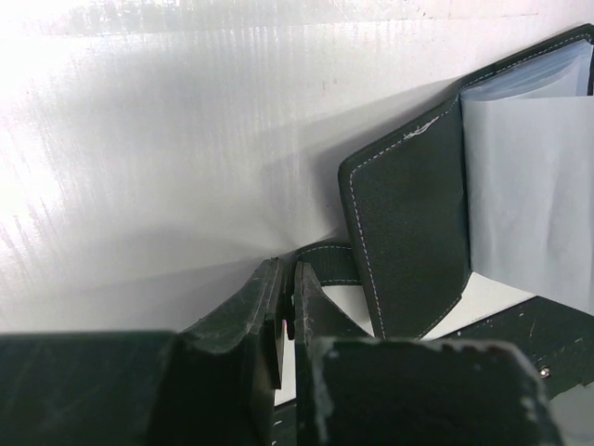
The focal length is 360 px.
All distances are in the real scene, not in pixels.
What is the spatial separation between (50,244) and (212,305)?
62mm

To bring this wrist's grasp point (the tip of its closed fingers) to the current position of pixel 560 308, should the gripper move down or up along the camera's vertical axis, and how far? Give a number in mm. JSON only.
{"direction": "down", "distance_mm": 46}

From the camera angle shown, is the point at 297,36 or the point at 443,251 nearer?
the point at 297,36

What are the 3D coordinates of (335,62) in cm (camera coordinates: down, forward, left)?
(-5.8, 13.3, -1.5)

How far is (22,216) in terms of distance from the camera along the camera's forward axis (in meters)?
0.115

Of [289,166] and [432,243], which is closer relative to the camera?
[289,166]

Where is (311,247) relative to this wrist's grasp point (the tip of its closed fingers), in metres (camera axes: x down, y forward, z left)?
(-0.005, 0.007, -0.012)

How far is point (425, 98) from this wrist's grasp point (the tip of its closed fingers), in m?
0.091

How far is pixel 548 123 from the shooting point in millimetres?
133

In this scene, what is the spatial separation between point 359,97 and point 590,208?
0.094 m

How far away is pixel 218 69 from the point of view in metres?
0.120

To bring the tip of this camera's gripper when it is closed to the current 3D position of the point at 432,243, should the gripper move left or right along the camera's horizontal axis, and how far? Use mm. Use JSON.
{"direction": "right", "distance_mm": 66}

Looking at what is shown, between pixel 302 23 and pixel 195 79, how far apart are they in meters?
0.041

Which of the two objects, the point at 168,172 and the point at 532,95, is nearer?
the point at 168,172

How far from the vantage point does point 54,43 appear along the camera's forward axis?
10.2 centimetres

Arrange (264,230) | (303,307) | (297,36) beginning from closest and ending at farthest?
(303,307)
(297,36)
(264,230)

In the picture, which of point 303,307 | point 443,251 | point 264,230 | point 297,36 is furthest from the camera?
point 443,251

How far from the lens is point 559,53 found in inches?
6.23

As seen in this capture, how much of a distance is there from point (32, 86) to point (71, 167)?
0.024 m

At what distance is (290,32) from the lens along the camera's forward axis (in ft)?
0.406

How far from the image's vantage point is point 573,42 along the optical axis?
162 millimetres

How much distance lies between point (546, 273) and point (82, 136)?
0.184 m

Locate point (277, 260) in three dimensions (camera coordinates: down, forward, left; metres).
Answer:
(0.015, 0.141, 0.007)

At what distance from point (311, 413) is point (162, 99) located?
0.111 meters

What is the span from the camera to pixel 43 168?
112mm

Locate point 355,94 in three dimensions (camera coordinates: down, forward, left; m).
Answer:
(-0.049, 0.141, -0.024)

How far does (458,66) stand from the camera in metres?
0.153
